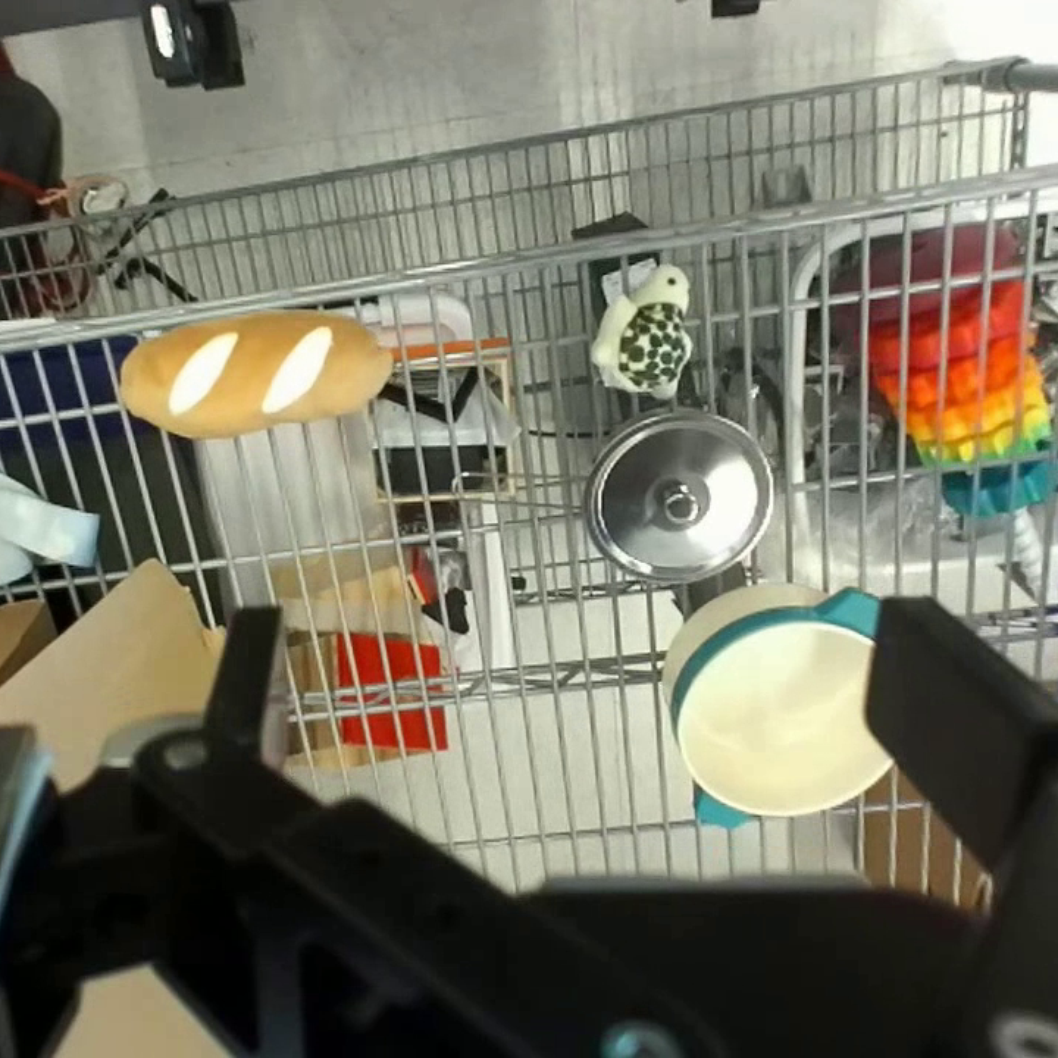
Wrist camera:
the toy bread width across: 58mm.
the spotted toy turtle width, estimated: 52mm.
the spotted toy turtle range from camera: 553mm.
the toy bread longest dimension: 142mm.
